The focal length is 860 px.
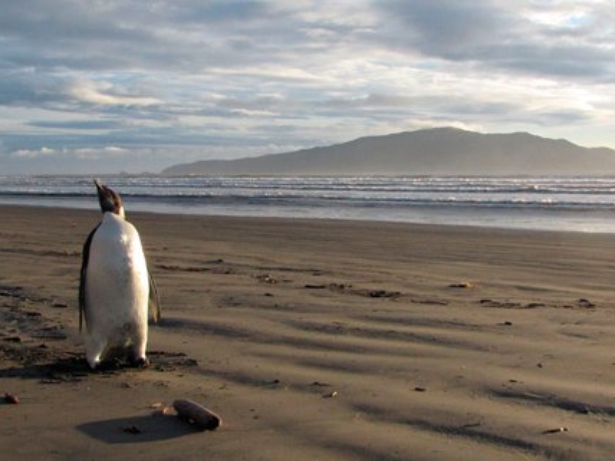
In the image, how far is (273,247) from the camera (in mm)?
13857

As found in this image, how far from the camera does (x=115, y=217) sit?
198 inches

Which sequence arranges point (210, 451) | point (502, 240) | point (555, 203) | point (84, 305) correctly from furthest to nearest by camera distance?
point (555, 203) → point (502, 240) → point (84, 305) → point (210, 451)

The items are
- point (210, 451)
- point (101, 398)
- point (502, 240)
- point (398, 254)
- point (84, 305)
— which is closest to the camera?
point (210, 451)

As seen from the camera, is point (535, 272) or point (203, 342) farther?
point (535, 272)

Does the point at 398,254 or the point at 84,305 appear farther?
the point at 398,254

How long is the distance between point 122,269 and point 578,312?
382 cm

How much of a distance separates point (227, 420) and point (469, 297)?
4.29 metres

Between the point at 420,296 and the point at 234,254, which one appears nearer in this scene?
the point at 420,296

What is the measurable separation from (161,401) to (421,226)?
15722mm

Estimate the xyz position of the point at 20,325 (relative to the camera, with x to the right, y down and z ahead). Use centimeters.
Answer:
(-208, 69, 615)

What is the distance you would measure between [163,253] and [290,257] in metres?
1.87

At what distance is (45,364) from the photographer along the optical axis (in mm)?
5019

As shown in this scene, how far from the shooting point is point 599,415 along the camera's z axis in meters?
4.00

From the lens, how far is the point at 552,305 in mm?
7395

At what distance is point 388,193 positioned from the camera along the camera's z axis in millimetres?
39734

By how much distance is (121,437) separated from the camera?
11.9 feet

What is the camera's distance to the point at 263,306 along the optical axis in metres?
6.93

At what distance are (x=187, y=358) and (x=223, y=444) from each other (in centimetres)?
174

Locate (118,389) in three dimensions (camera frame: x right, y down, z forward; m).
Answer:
(-1.00, 0.84, 4.48)

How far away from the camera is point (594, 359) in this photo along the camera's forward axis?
16.8 ft

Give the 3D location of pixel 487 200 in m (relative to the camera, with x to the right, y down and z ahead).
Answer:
(6.72, -1.13, 32.12)

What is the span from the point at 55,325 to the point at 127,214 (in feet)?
60.9
